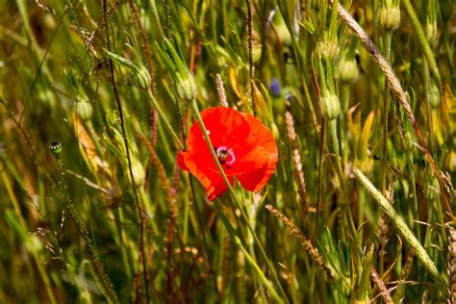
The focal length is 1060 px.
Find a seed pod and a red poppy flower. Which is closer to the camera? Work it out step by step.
Seed pod: pixel (186, 86), depth ≈ 59.8 cm
Red poppy flower: pixel (230, 150), depth ≈ 70.1 cm
Compare the depths: 59.8 < 70.1
Closer: seed pod
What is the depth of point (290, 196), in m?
0.788
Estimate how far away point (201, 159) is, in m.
0.652
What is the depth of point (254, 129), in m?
0.671
